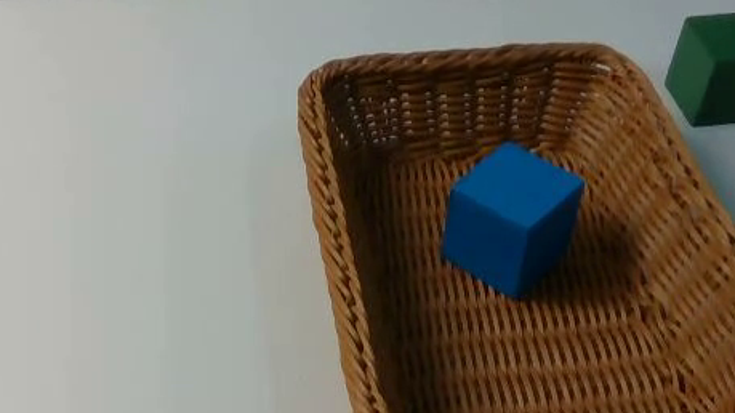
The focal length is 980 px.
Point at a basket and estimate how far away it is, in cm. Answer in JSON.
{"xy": [646, 372], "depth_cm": 49.9}
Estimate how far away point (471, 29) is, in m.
0.727
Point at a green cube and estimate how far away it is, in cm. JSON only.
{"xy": [729, 63], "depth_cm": 61.2}
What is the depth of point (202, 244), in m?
0.580
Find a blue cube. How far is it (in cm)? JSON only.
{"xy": [511, 215], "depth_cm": 49.7}
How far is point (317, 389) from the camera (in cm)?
50.7
